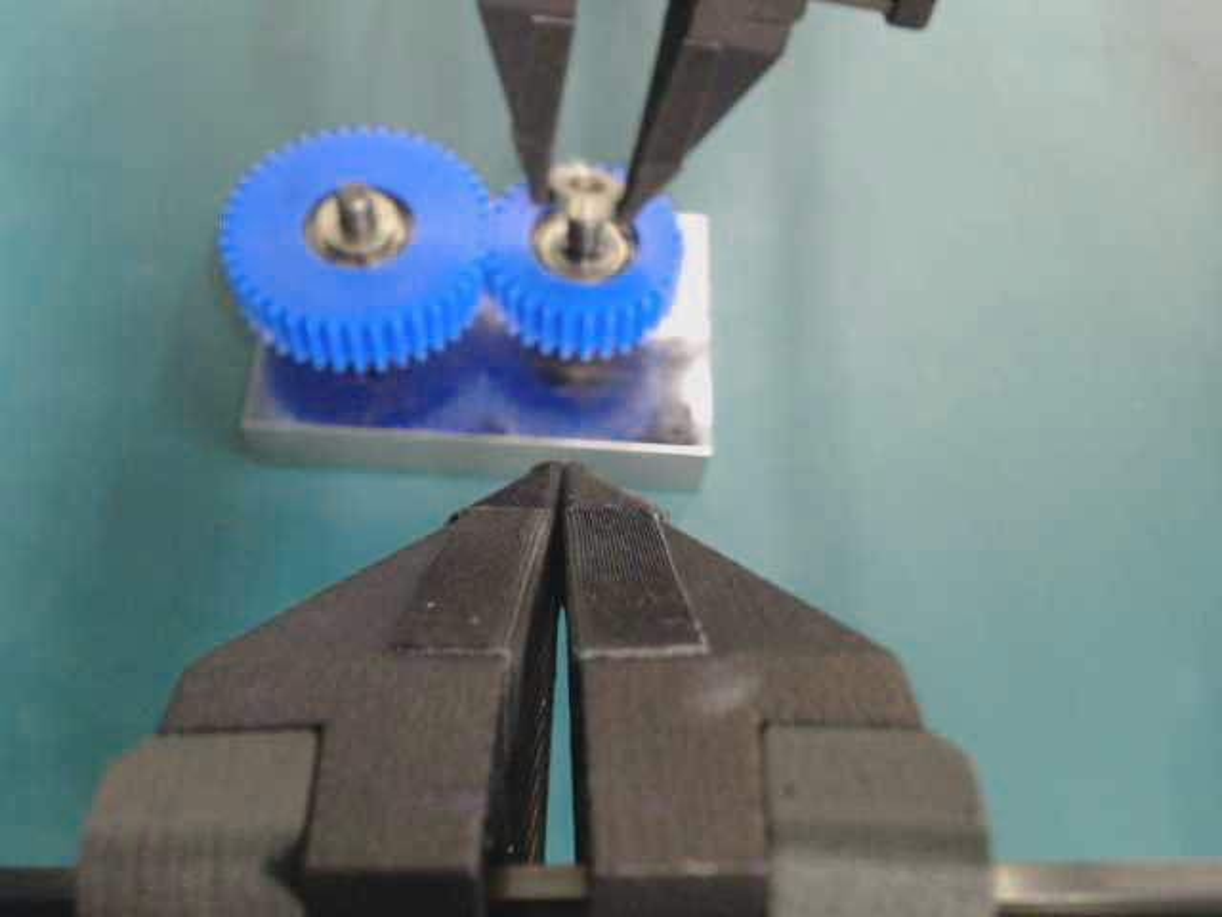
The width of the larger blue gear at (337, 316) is 7.8 cm.
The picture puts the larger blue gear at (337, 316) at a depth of 34.9 cm.
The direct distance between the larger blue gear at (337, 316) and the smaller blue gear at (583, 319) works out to 7.1 cm.
